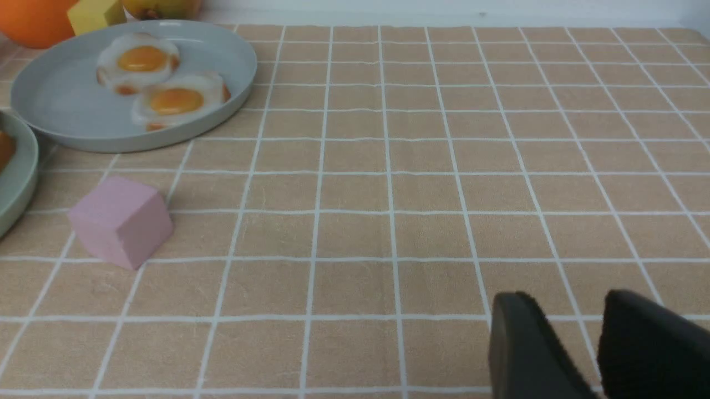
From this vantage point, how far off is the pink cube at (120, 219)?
26.6 cm
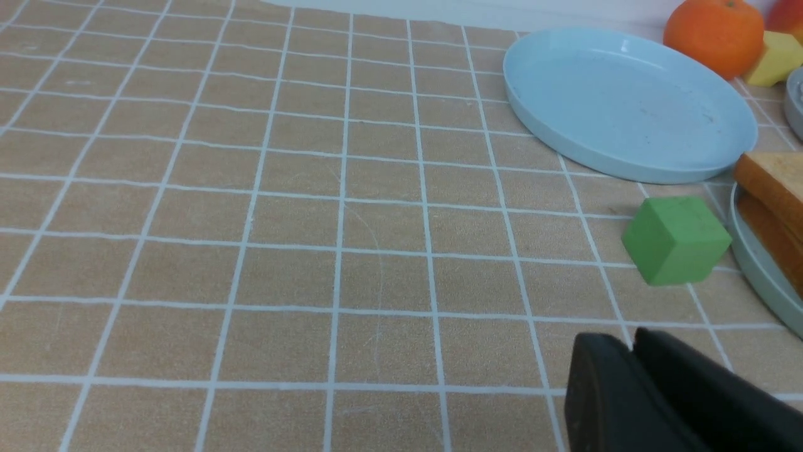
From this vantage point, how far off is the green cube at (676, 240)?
28.5 cm
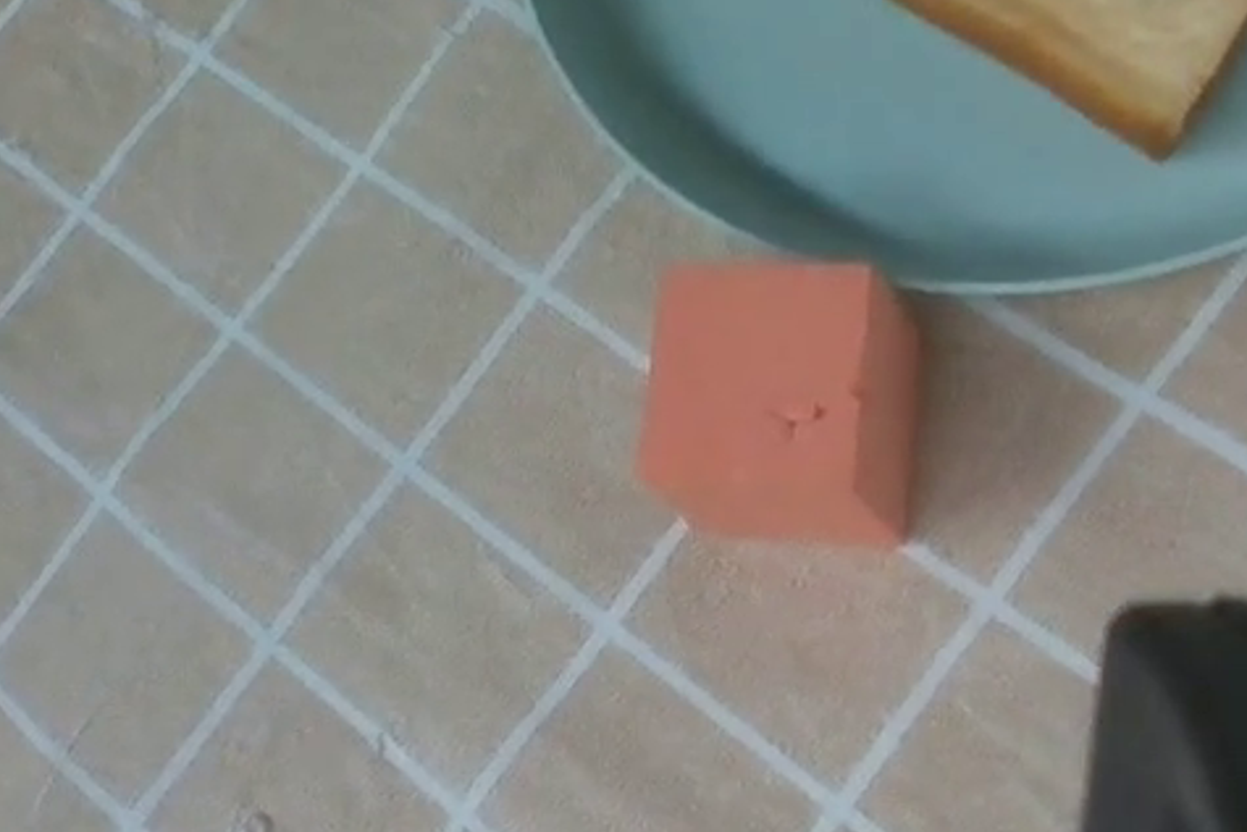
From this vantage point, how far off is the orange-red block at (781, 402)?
36.4 cm
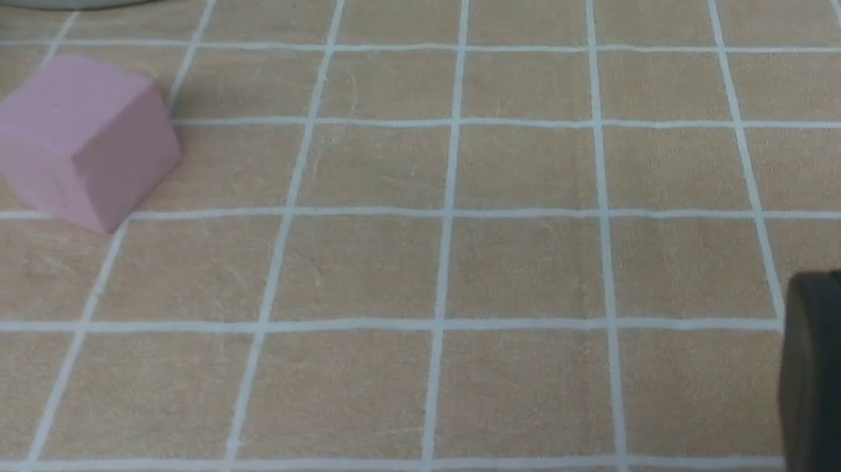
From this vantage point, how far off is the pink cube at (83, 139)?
26.5 cm
